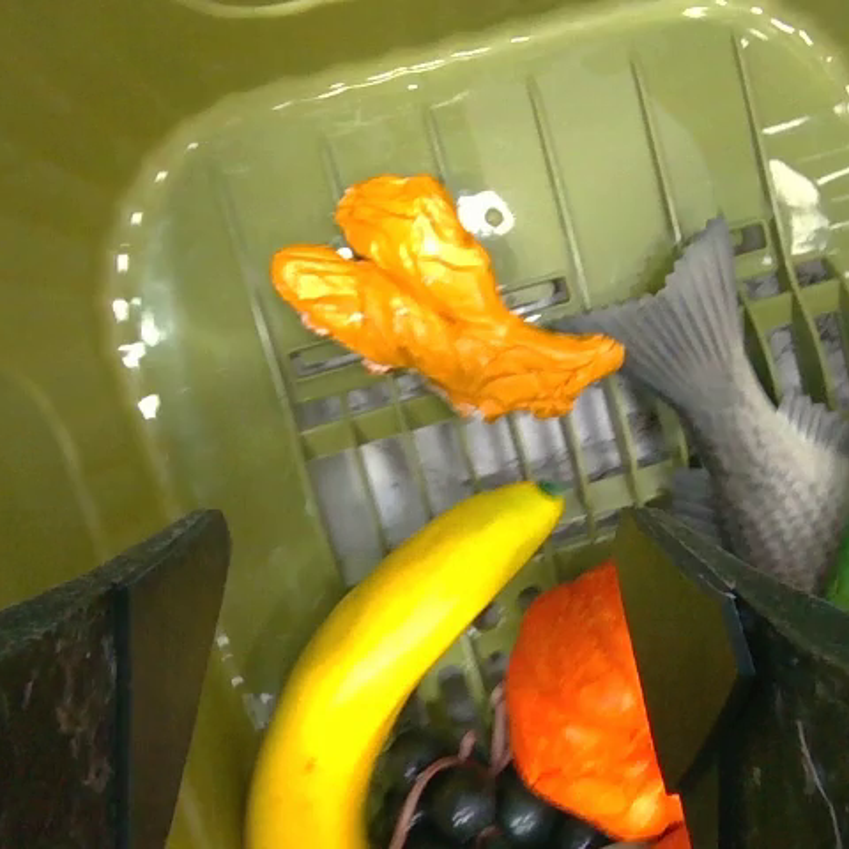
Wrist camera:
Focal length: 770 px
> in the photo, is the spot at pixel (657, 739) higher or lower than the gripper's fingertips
lower
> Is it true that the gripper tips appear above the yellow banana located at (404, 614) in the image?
yes
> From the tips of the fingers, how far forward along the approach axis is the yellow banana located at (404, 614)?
10 mm
